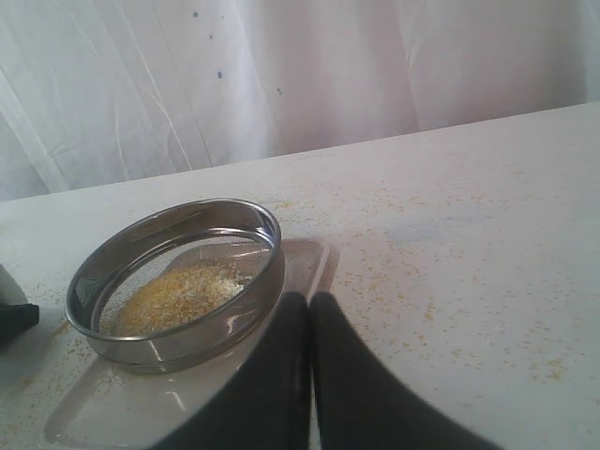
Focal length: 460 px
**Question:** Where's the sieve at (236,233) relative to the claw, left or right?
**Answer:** left

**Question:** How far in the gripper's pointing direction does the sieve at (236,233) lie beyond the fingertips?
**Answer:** 38.8 centimetres

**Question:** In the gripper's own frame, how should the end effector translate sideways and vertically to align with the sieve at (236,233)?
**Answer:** left: 6.9 centimetres, then down: 14.2 centimetres

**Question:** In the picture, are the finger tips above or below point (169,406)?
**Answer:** above

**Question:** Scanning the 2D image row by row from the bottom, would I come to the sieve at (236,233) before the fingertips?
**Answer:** no

